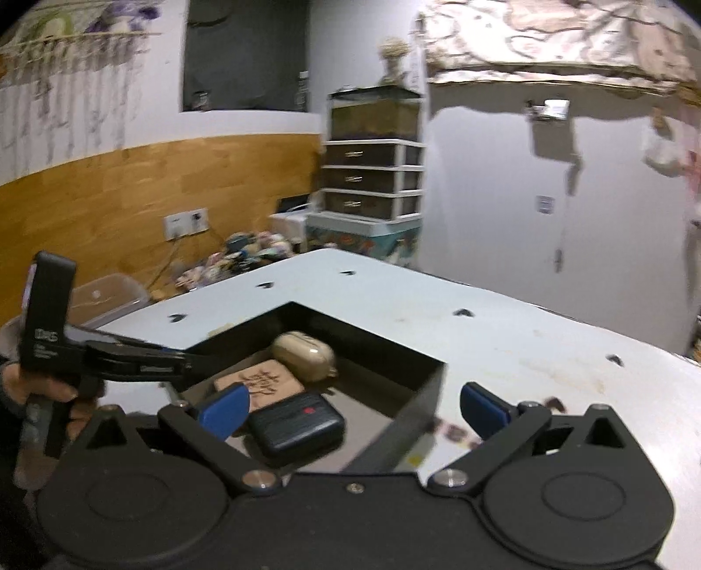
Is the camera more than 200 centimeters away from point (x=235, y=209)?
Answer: Nope
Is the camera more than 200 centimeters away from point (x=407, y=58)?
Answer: Nope
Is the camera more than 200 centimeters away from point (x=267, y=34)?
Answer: Nope
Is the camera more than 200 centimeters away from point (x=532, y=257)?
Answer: Nope
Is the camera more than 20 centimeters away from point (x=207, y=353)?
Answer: Yep
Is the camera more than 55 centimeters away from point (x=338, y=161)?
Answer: Yep
